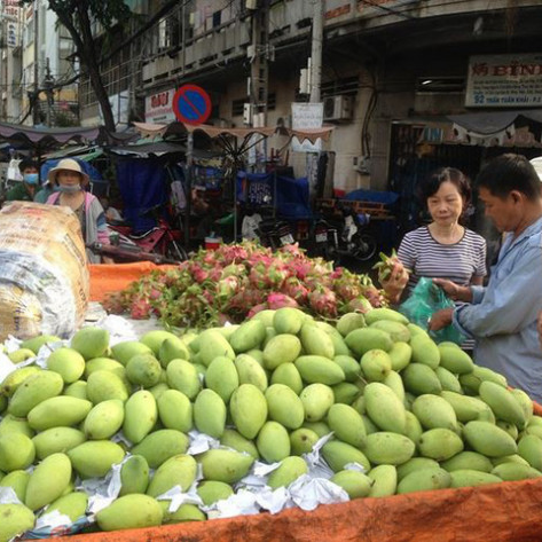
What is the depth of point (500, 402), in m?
1.672
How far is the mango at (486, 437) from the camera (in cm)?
154.1
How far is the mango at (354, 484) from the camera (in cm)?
136.3
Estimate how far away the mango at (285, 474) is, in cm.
137.1
